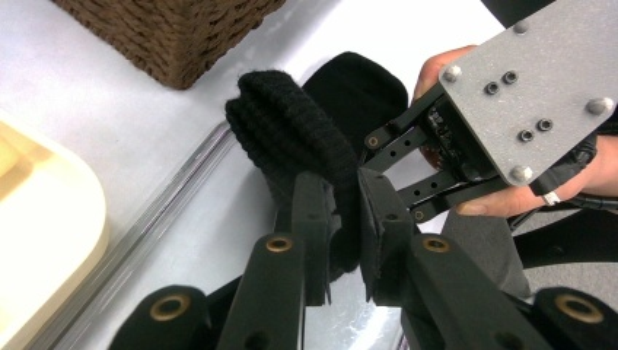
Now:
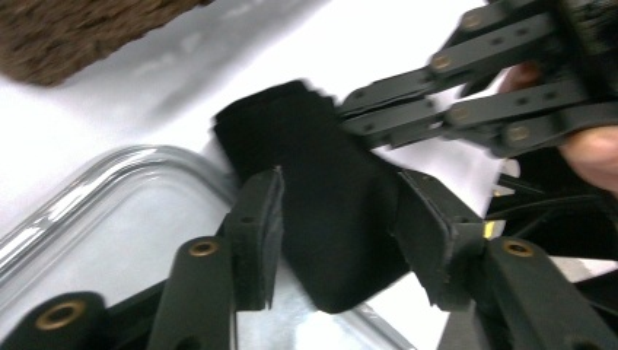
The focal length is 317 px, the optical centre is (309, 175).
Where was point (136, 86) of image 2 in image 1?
[226, 84]
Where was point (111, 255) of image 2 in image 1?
[230, 175]
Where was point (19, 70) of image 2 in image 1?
[179, 81]
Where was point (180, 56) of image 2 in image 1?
[245, 62]
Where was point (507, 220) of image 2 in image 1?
hidden
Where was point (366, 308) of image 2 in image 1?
hidden
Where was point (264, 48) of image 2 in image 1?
[294, 50]
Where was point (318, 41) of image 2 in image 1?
[328, 39]
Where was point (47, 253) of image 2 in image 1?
[201, 174]
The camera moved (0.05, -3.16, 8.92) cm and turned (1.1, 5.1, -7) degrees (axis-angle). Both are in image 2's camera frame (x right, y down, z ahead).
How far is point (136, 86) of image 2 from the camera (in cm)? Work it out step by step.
In image 1: (226, 84)
Lens distortion: small
With the camera's turn undone = (226, 84) rotated by (-1.1, -5.1, 7) degrees = (207, 77)
Shift in x = 207 - 136 = 71 px
Pixels from centre = 207 - 309 = -102 px
Depth = (focal length * move right - pixels from centre * move ahead) / shift = (317 * 0.05 - (-102) * 8.92) / 71 = (15.85 - (-909.84)) / 71 = 925.69 / 71 = 13.0 cm
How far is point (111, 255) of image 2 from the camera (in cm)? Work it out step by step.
In image 1: (230, 175)
Lens distortion: small
With the camera's turn undone = (230, 175) rotated by (-1.1, -5.1, 7) degrees = (200, 170)
Shift in x = 200 - 111 = 89 px
Pixels from centre = 200 - 309 = -109 px
Depth = (focal length * move right - pixels from centre * move ahead) / shift = (317 * 0.05 - (-109) * 8.92) / 89 = (15.85 - (-972.28)) / 89 = 988.13 / 89 = 11.1 cm
